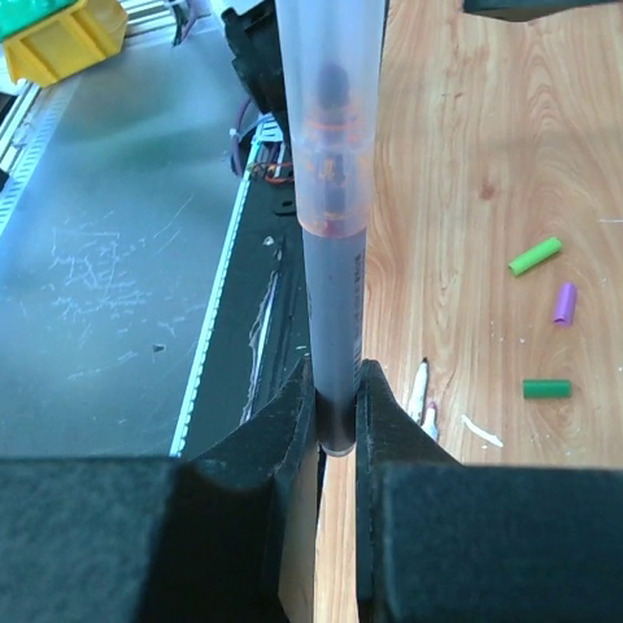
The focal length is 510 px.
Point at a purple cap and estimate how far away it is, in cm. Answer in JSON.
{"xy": [565, 308], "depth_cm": 35.9}
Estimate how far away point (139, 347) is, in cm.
46.8
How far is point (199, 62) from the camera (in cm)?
67.7
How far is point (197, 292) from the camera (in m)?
0.479
